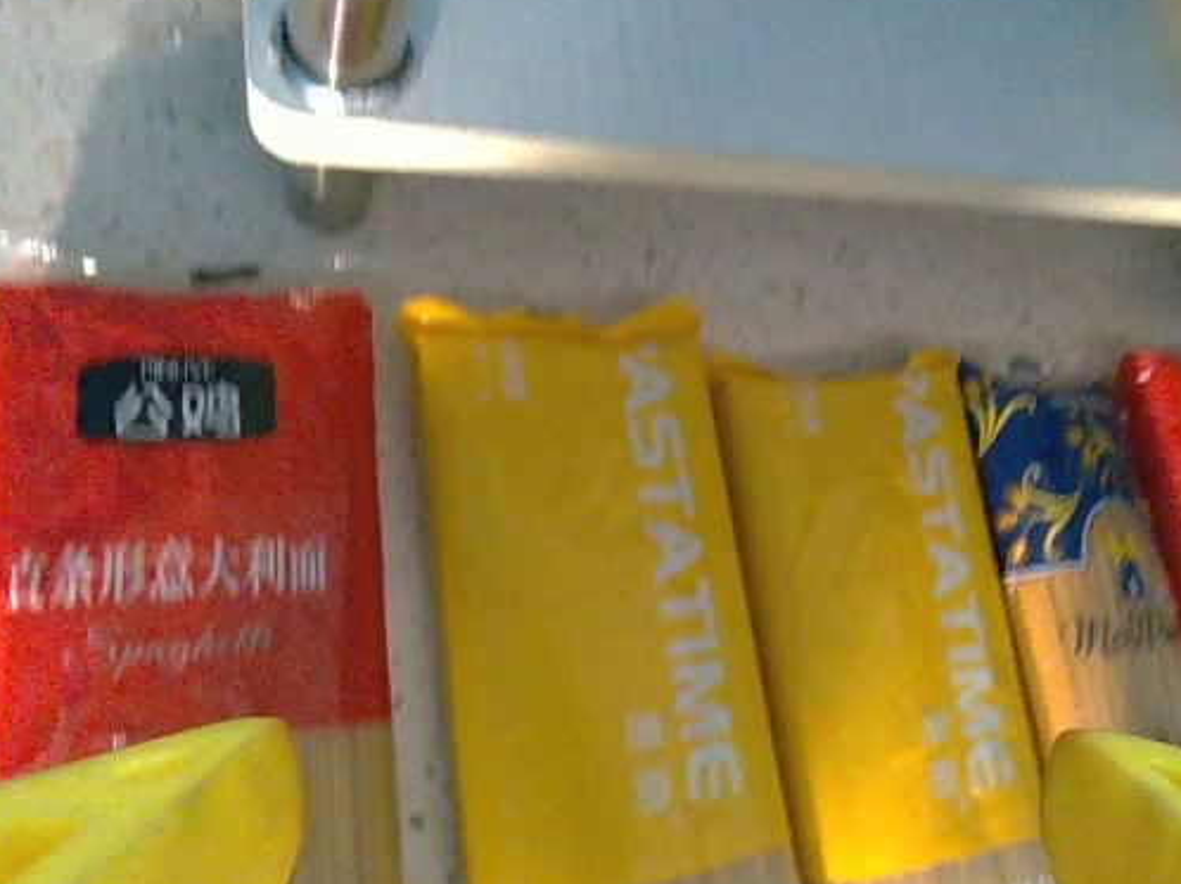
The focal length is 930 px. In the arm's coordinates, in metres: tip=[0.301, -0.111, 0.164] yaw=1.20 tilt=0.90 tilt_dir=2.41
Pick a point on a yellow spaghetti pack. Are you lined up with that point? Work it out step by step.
Yellow spaghetti pack: pixel (634, 878)
Spot straight below the gripper: (421, 772)
Offset right in the picture ≈ 0.046 m
Offset up in the picture ≈ -0.023 m
Picture right, in the arm's axes = (cos(yaw), sin(yaw)) = (cos(1.20), sin(1.20)) = (0.362, 0.932)
Picture up, in the arm's axes = (-sin(yaw), cos(yaw)) = (-0.932, 0.362)
Move = offset right × picture right + offset up × picture up = 0.046 × (0.362, 0.932) + (-0.023) × (-0.932, 0.362) = (0.038, 0.035) m
Goal = tip + move = (0.301, -0.111) + (0.038, 0.035) = (0.339, -0.076) m
Distance to move = √(0.038² + 0.035²) = 0.052 m
Lined up (within 0.02 m)? 0.052 ≥ 0.02, so no
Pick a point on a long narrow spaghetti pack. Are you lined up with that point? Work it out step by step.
Long narrow spaghetti pack: pixel (174, 558)
Spot straight below the gripper: (421, 772)
Offset right in the picture ≈ -0.060 m
Offset up in the picture ≈ 0.042 m
Picture right, in the arm's axes = (cos(yaw), sin(yaw)) = (cos(1.20), sin(1.20)) = (0.362, 0.932)
Picture up, in the arm's axes = (-sin(yaw), cos(yaw)) = (-0.932, 0.362)
Move = offset right × picture right + offset up × picture up = -0.060 × (0.362, 0.932) + 0.042 × (-0.932, 0.362) = (-0.061, -0.041) m
Goal = tip + move = (0.301, -0.111) + (-0.061, -0.041) = (0.240, -0.152) m
Distance to move = √((-0.061)² + (-0.041)²) = 0.073 m
Lined up (within 0.02 m)? 0.073 ≥ 0.02, so no
